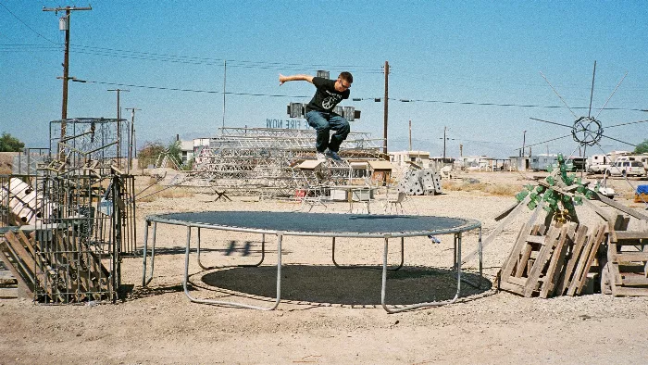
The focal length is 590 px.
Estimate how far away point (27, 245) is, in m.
7.801
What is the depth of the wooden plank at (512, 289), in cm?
861.7
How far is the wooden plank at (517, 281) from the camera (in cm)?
857.8
